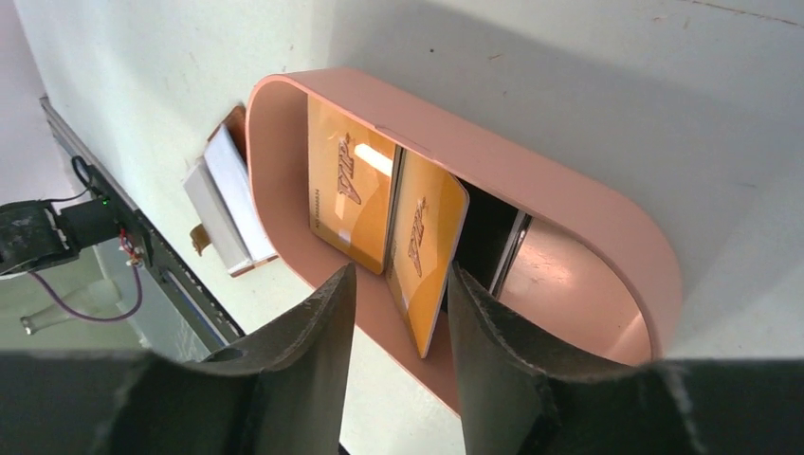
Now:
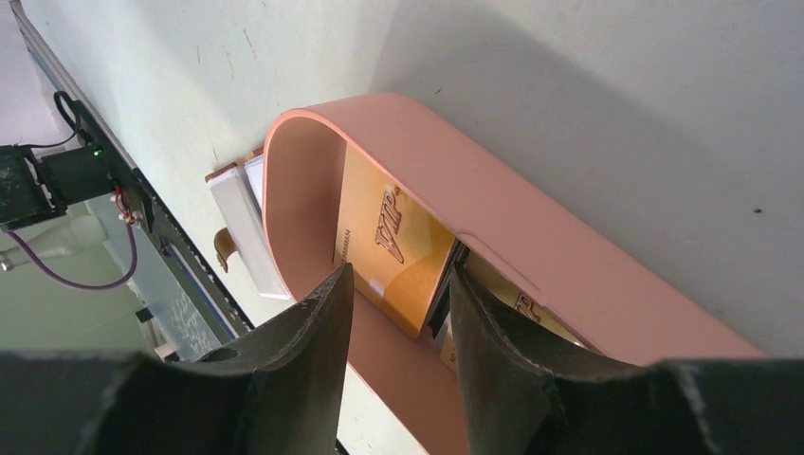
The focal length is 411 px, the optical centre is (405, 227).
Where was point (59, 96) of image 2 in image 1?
[75, 160]
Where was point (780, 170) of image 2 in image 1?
[432, 24]
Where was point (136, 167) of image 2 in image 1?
[136, 208]
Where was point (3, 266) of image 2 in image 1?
[27, 331]
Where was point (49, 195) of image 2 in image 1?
[64, 238]
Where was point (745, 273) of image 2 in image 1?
[445, 94]
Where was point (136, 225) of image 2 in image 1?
[140, 265]
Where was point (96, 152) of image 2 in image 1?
[105, 201]
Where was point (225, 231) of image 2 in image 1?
[200, 226]
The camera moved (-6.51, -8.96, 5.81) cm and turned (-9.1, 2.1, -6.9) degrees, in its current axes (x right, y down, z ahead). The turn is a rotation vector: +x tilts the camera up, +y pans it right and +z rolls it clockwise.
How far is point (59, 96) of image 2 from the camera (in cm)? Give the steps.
Match in image 1: (75, 160)
Lens distortion: small
Without the rotation = (75, 160) rotated by (9.1, -2.1, 6.9) degrees = (48, 43)
Shift in y = 43 - 96 = -53 px
Pixels from centre = 43 - 227 = -184 px
Depth = (focal length · move down - pixels from centre · move ahead) / shift = (411 · (-8.96) - (-184) · 5.81) / (-53) = (-3682.56 - (-1069.04)) / (-53) = -2613.52 / (-53) = 49.3 cm
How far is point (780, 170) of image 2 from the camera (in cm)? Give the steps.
Match in image 1: (432, 24)
Lens distortion: small
Without the rotation = (432, 24) rotated by (9.1, -2.1, 6.9) degrees = (449, -60)
Shift in x = 449 - 780 = -331 px
Pixels from centre = 449 - 405 = 44 px
Depth = (focal length · move right - pixels from centre · move ahead) / shift = (411 · (-6.51) - 44 · 5.81) / (-331) = (-2675.61 - 255.64) / (-331) = -2931.25 / (-331) = 8.9 cm
